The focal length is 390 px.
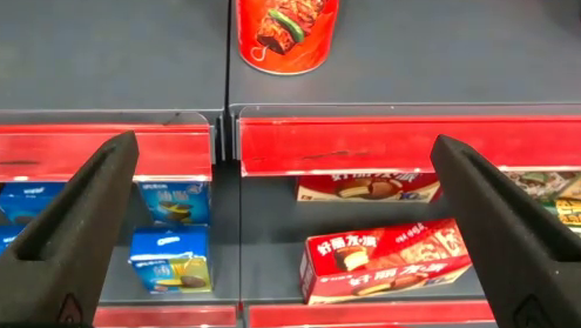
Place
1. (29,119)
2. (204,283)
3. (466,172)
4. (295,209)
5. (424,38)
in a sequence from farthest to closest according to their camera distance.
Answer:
(295,209) → (204,283) → (424,38) → (29,119) → (466,172)

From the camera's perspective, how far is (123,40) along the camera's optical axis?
0.917 ft

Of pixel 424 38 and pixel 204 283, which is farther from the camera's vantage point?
pixel 204 283

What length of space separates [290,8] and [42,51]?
0.188 m

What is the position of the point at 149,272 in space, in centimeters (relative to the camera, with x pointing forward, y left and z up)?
(49.2, 18.5, -14.2)

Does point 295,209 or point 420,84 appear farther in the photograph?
point 295,209

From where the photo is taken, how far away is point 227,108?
0.250m

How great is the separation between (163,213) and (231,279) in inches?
5.76

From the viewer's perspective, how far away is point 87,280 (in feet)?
0.275

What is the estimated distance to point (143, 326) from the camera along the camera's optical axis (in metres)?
0.571

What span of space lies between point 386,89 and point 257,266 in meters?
0.414

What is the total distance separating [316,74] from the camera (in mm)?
268

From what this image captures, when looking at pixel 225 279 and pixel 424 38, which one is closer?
pixel 424 38

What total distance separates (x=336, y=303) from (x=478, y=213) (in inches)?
20.43

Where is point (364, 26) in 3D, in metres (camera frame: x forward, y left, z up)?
(0.301, -0.057, 0.107)

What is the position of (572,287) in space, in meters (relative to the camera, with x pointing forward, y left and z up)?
(0.076, -0.052, -0.023)

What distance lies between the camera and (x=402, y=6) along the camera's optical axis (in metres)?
0.319

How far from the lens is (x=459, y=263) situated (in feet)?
1.771

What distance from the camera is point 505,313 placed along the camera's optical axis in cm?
9.2

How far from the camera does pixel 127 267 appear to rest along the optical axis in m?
0.575

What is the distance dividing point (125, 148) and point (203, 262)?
40.1 cm

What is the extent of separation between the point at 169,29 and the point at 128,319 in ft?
1.492

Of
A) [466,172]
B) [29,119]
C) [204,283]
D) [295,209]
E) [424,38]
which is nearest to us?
[466,172]
